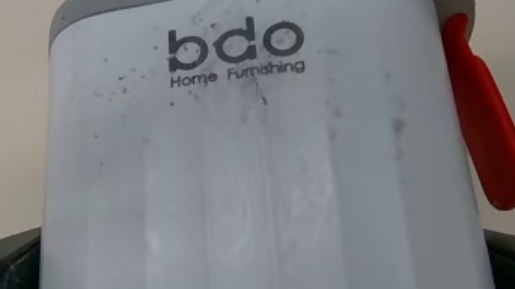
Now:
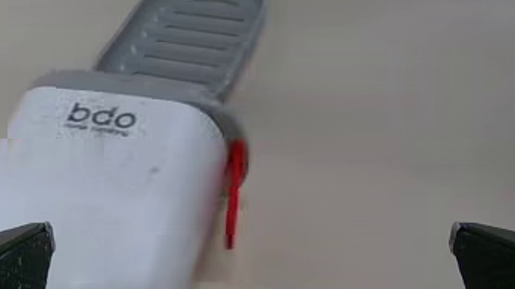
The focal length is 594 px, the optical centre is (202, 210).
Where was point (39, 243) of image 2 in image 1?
on the gripper
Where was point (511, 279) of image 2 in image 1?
on the gripper
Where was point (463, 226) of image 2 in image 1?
on the gripper
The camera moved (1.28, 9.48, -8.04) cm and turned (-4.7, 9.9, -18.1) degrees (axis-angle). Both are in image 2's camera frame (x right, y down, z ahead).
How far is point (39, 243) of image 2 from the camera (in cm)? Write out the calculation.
Match in image 1: it moves with the camera, so can't triangulate
Depth ≈ 9.7 cm
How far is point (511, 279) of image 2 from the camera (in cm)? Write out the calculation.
Match in image 1: it moves with the camera, so can't triangulate
Depth ≈ 8.4 cm
